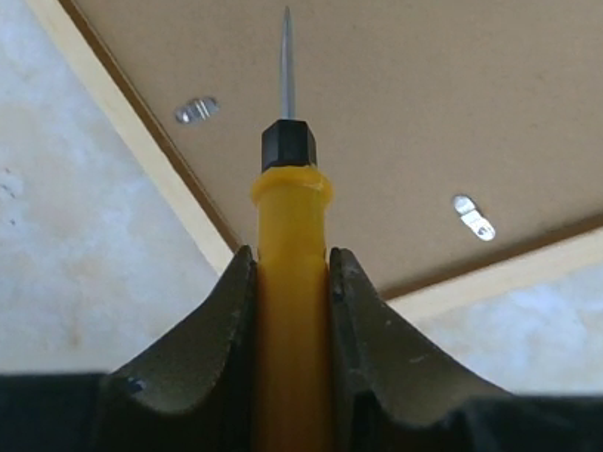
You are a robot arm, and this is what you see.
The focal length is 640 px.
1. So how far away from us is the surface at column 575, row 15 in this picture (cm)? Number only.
22.2
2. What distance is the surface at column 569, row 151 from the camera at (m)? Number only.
0.248
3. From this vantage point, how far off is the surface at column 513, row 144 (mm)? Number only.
252
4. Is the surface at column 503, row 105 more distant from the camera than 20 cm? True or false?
True
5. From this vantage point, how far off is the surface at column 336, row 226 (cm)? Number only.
29.1
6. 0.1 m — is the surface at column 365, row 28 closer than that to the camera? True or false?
False
